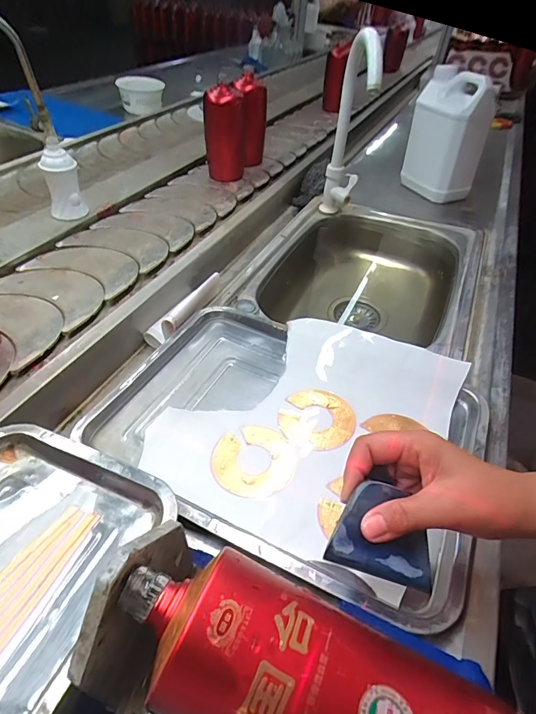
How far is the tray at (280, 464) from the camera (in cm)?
45.6
